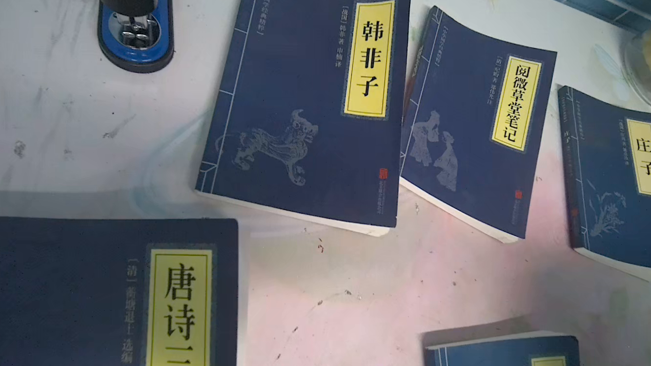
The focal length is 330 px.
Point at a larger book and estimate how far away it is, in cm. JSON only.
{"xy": [300, 156], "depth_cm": 22.1}
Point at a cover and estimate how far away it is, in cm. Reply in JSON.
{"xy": [476, 110], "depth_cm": 29.6}
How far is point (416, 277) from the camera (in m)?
0.245
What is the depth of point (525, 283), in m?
0.287
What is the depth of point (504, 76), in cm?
31.0
